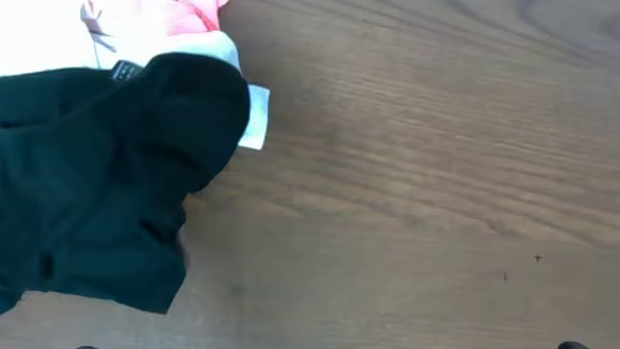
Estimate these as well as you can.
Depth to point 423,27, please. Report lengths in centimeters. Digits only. 46.9
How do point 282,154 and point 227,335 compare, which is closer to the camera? point 227,335
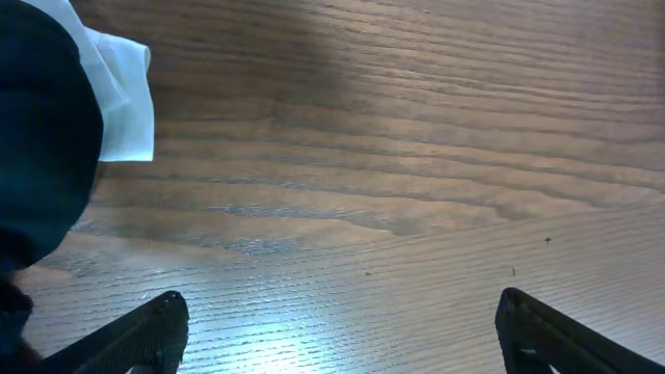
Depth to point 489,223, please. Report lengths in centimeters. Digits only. 22.8
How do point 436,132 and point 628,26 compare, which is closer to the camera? point 436,132
